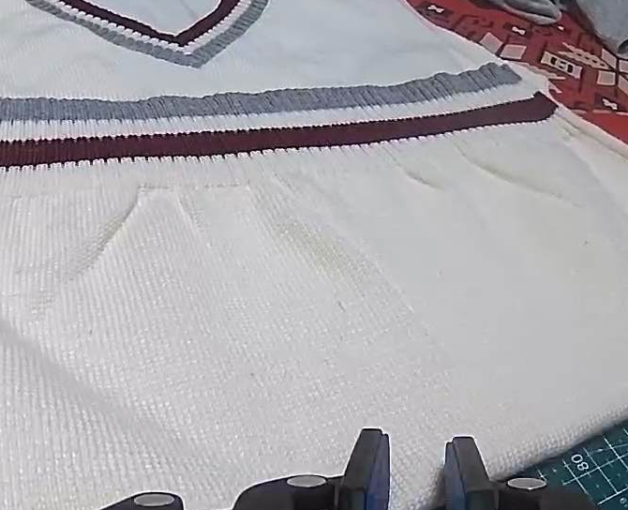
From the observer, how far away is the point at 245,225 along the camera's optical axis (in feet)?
0.722

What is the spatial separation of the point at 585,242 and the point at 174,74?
0.184 m

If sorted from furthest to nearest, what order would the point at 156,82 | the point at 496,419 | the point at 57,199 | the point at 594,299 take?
the point at 156,82
the point at 594,299
the point at 57,199
the point at 496,419

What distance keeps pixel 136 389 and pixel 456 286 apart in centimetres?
11.0

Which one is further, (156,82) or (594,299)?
(156,82)

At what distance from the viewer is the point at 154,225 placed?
0.685 ft

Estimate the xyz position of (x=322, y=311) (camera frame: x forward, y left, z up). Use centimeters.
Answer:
(20.0, -0.2, -1.6)

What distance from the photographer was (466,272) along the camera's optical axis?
22.9 cm

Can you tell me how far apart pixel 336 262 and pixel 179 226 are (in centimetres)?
5.0

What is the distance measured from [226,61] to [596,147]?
0.190 meters

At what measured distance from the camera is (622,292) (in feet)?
0.804

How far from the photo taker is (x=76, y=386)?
15.9cm

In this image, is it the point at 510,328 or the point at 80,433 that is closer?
the point at 80,433

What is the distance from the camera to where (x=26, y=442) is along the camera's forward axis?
0.473 feet

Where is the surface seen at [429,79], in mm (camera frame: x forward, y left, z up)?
(330, -55, 86)

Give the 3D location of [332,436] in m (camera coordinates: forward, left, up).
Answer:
(0.168, -0.004, -0.044)

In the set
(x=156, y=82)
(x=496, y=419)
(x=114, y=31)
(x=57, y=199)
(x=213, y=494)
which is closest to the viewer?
(x=213, y=494)

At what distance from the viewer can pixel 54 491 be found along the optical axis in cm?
13.8

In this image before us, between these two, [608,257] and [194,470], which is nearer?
[194,470]

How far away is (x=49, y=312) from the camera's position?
0.571 ft

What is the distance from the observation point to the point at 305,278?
0.683 feet

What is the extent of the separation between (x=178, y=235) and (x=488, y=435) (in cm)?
10.7

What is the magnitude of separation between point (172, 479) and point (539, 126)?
25.8 centimetres
